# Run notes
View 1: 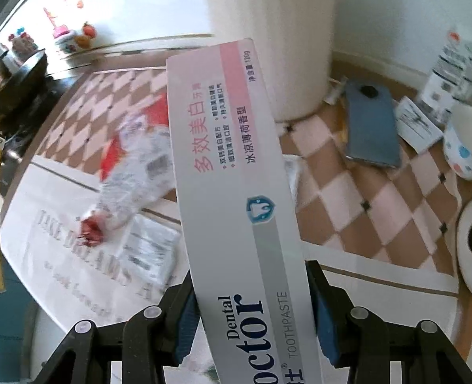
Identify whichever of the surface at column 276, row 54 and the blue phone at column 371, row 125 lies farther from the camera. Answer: the blue phone at column 371, row 125
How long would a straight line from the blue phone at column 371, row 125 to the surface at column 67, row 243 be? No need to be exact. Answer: 49cm
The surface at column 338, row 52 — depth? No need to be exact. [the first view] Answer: 35cm
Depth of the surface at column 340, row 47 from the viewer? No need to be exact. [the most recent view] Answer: 34cm
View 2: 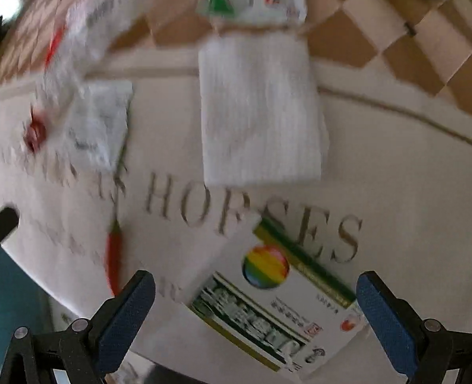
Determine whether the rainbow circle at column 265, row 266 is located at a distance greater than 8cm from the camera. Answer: yes
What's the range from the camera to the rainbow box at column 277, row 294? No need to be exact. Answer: 14cm
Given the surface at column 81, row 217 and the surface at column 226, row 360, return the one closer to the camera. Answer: the surface at column 226, row 360
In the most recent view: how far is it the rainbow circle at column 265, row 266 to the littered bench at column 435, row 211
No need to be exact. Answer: 12cm
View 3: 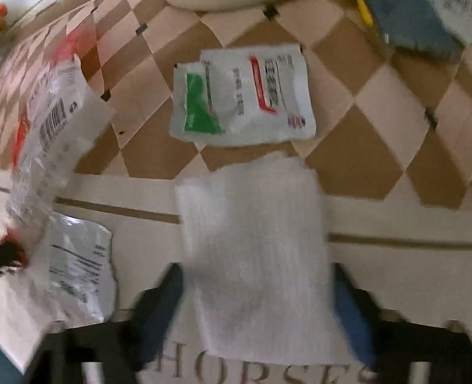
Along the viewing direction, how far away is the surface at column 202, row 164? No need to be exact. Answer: 15cm
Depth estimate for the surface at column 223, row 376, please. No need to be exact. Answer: 12cm
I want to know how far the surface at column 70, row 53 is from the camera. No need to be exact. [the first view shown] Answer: 58cm
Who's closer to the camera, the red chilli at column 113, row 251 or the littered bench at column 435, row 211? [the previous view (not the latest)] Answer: the littered bench
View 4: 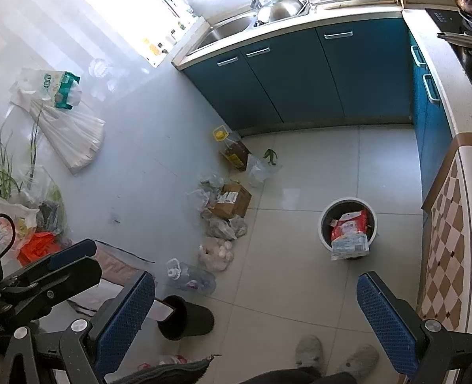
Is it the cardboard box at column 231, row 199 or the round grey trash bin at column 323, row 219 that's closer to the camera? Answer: the round grey trash bin
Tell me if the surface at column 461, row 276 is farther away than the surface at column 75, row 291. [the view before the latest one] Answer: no
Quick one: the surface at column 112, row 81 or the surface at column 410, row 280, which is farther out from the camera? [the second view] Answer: the surface at column 112, row 81
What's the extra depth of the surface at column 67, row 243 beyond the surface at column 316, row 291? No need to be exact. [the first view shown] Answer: 23cm
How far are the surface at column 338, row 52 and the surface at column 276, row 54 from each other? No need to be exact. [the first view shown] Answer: 19cm
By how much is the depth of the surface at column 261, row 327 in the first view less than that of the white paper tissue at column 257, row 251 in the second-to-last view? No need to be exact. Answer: 4cm
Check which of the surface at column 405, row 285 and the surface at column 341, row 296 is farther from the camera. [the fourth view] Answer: the surface at column 341, row 296
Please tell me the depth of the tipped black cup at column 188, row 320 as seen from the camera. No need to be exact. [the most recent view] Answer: 108cm
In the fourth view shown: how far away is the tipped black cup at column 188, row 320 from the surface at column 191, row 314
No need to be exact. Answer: 4cm
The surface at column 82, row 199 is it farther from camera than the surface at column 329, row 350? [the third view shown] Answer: yes
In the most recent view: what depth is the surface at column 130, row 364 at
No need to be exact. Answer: 102cm
